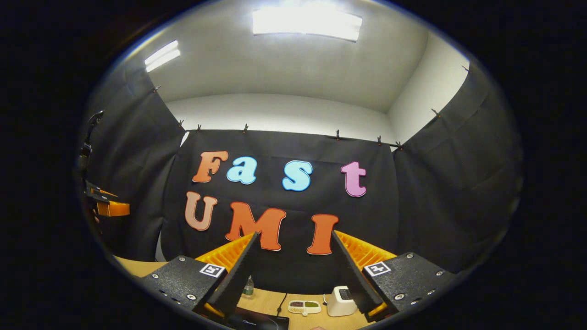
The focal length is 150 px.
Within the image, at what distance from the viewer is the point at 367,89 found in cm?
162.5

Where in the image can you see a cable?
(279, 308)

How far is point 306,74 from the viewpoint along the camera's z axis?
160.1 centimetres

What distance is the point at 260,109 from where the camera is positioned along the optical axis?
1.857 meters

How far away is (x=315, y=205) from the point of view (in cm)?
71.7

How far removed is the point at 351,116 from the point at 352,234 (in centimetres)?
187.0

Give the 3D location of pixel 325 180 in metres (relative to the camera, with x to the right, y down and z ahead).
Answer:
(0.181, 0.006, 0.766)

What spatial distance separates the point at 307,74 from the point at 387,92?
47.79 inches

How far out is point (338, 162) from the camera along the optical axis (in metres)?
0.806

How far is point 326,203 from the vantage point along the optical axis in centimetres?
71.9

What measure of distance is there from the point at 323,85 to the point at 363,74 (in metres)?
0.638

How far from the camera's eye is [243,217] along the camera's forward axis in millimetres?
737

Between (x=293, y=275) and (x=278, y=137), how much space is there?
90.6cm

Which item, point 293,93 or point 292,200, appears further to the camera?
point 293,93

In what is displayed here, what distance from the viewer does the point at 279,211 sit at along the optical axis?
0.730 m

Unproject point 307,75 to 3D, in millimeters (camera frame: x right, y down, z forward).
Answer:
(236, -1630, 1627)

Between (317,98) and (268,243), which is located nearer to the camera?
(268,243)

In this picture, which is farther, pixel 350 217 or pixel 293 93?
pixel 293 93

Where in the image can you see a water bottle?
(247, 287)
